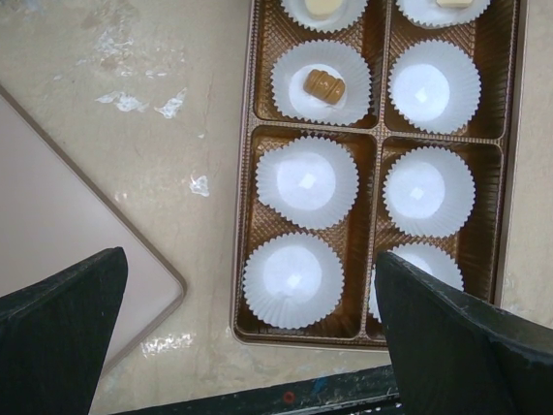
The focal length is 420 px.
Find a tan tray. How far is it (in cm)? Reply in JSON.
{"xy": [380, 137], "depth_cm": 30.4}
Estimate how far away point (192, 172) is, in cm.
35.1
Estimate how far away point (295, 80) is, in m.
0.336
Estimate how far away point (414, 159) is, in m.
0.330
